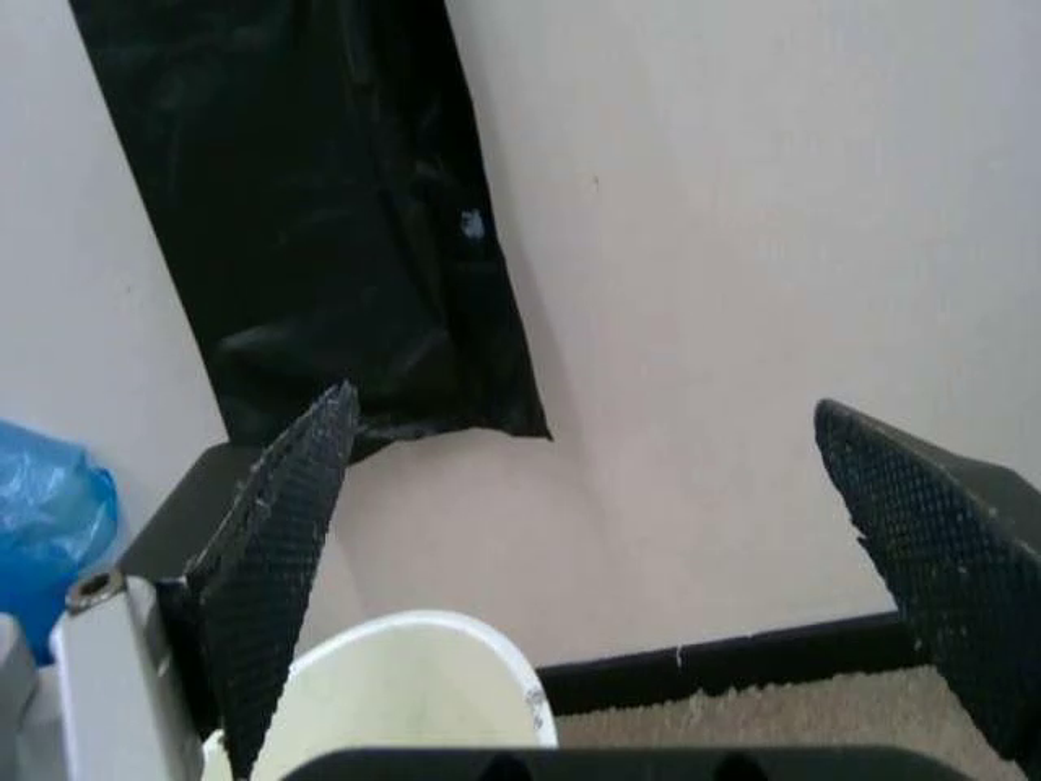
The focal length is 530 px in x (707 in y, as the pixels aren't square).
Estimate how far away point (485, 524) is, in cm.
57.0
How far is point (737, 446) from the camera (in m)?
0.50
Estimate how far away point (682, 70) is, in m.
0.42
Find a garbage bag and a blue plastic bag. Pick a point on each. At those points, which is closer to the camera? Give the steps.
Garbage bag: pixel (298, 137), depth ~ 44.2 cm
Blue plastic bag: pixel (59, 508), depth ~ 60.0 cm
Comparison: 44.2 < 60.0
Answer: garbage bag
